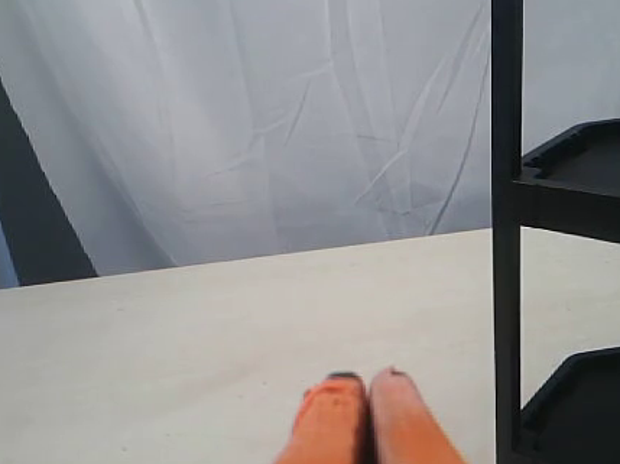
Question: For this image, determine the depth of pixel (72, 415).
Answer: 507 mm.

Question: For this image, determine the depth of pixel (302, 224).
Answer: 816 mm.

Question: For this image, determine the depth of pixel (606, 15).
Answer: 724 mm.

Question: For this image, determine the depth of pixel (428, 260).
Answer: 675 mm.

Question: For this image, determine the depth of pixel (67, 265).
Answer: 855 mm.

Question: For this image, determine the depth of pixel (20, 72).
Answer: 738 mm.

